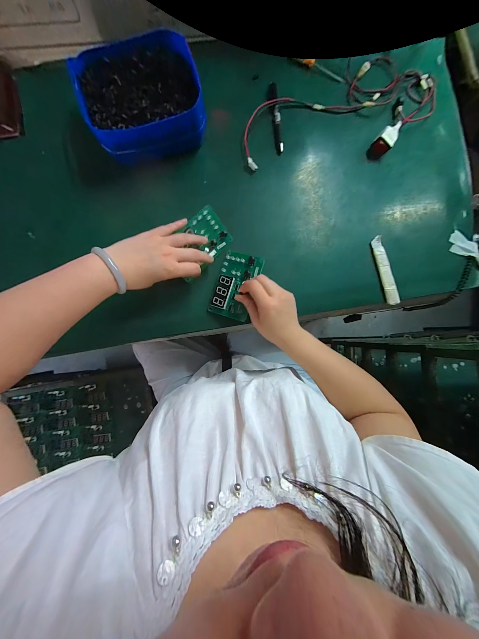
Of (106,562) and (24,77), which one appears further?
(24,77)

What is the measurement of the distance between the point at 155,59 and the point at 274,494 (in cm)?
65.3

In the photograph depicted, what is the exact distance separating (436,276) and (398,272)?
8.2 cm

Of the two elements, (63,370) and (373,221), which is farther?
(63,370)

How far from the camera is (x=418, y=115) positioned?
1.430ft

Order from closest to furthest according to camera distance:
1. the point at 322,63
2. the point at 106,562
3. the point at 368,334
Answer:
the point at 106,562
the point at 322,63
the point at 368,334

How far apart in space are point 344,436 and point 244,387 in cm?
13.1

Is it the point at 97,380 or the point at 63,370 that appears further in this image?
the point at 63,370

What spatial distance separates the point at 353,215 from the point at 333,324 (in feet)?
2.883

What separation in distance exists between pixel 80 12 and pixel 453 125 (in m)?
0.733

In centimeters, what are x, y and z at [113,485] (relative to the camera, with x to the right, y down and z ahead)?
(-11.7, 15.4, 19.5)

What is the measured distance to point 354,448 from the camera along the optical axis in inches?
8.99

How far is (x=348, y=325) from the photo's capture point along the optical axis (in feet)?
4.345

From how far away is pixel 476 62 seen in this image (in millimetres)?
476

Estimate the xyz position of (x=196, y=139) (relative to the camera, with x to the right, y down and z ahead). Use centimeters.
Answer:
(-8.0, -33.3, 39.1)

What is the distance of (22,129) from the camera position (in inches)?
15.67

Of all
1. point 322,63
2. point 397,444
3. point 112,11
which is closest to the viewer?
point 397,444

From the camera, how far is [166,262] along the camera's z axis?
0.309 metres

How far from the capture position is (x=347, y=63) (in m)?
0.430

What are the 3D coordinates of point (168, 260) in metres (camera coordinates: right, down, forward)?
(-0.105, -0.088, 0.312)

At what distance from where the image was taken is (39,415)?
31.65 inches

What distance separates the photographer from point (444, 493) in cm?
17.5

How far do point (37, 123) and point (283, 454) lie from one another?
688mm
